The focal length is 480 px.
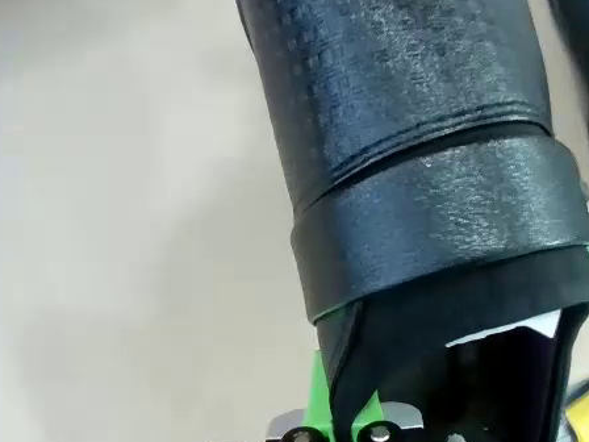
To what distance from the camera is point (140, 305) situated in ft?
0.985

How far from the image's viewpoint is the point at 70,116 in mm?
265

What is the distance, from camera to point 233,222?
0.292 meters

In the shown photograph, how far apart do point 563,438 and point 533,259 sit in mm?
643

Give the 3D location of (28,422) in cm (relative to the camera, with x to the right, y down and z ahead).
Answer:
(-21.5, 15.4, 31.4)

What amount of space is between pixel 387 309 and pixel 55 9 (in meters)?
0.267

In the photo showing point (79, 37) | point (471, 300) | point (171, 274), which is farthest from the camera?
point (171, 274)

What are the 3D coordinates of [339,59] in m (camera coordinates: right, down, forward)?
(0.009, -0.035, 0.099)

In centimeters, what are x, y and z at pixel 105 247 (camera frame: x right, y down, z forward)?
(-12.0, 1.6, 28.8)

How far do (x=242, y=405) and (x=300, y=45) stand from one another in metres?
0.284

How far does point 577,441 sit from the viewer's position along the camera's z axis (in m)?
0.500

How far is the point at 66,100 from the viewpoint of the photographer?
262 mm

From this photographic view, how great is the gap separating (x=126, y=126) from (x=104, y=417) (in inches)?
8.29

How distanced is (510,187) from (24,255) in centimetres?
29.8

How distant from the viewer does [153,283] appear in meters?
0.297

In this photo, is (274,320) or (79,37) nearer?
(79,37)

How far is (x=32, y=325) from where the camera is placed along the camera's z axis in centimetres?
29.6

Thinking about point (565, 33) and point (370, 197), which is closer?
point (370, 197)

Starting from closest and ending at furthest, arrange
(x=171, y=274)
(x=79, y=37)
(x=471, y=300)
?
1. (x=471, y=300)
2. (x=79, y=37)
3. (x=171, y=274)

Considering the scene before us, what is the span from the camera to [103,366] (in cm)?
30.8

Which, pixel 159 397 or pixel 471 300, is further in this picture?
pixel 159 397

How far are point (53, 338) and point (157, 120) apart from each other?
16.7cm

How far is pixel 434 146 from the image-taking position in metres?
0.092
